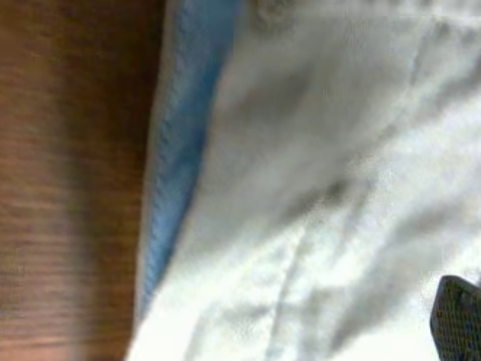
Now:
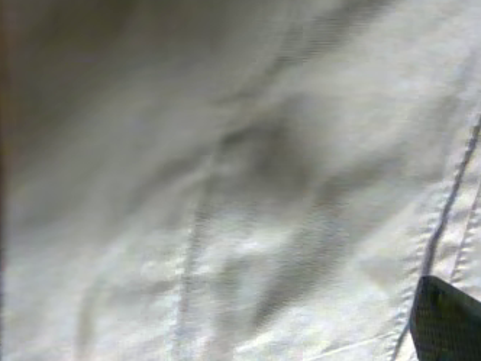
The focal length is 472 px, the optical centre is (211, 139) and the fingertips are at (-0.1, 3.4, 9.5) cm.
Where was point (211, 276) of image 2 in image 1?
[299, 303]
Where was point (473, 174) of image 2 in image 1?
out of view
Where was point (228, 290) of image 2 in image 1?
[311, 317]
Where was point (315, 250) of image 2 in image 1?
[385, 285]
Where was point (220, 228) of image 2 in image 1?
[312, 262]
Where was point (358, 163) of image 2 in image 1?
[428, 210]
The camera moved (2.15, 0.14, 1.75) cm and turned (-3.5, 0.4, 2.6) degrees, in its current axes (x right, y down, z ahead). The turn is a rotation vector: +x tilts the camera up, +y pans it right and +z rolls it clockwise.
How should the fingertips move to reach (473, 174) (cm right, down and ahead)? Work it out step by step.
Same point in image 1: out of view, so can't triangulate
Estimated depth ~ 12.9 cm
Right of the camera = (x - centre x) * depth / focal length = (473 - 211) * 12.9 / 472 = 7.2 cm
Down from the camera = (y - centre y) * depth / focal length = (174 - 139) * 12.9 / 472 = 1.0 cm
From the fingertips = (right, down, depth) - fingertips = (7.2, 1.0, 12.9) - (-0.1, 3.4, 9.5) = (7.3, -2.4, 3.4) cm
If I closed now, would that point be between the fingertips? no
